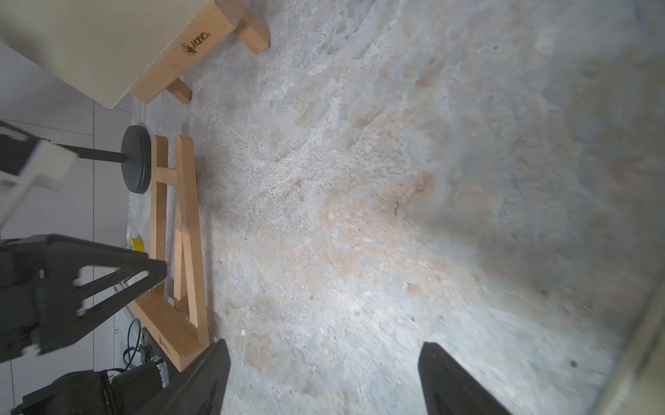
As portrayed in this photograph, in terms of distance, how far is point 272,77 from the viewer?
22.7 centimetres

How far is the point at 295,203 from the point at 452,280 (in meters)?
0.137

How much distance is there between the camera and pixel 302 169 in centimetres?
21.0

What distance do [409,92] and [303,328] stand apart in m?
0.199

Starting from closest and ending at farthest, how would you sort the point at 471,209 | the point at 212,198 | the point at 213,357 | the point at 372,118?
the point at 213,357, the point at 471,209, the point at 372,118, the point at 212,198

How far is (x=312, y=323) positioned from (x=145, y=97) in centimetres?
31.5

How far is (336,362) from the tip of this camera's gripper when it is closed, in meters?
0.119

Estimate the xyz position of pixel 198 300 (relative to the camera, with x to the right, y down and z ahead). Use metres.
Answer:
(-0.158, 0.099, 0.295)

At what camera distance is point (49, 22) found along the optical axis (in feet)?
0.711

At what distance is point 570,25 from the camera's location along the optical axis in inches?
4.22

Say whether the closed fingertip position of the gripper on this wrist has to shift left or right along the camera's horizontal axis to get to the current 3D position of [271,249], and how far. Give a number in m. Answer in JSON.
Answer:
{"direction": "left", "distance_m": 0.055}

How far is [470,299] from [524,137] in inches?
3.40

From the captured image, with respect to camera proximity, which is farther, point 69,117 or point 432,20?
point 69,117

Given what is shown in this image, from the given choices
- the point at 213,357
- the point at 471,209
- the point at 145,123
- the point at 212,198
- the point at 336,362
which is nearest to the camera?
the point at 213,357

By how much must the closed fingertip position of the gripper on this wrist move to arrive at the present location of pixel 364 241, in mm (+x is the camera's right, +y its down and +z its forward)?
(30, -33, 81)

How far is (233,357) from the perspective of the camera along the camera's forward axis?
0.286 meters

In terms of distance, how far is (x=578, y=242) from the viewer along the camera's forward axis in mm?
108

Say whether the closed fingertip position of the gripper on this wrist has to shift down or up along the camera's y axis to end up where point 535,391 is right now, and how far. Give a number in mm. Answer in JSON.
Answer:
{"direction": "down", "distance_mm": 33}

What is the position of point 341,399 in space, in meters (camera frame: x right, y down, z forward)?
(0.015, 0.142, 0.195)

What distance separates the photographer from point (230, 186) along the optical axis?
279mm

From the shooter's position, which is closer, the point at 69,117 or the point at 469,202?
the point at 469,202

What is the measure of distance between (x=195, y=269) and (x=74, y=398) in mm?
215

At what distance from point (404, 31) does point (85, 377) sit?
20.54 inches

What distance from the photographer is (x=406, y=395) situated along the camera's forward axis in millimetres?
161

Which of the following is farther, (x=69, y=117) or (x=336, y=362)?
(x=69, y=117)

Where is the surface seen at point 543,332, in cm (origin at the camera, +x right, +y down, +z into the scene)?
(11.0, 5.4, 11.6)

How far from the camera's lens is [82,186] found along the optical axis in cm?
49.7
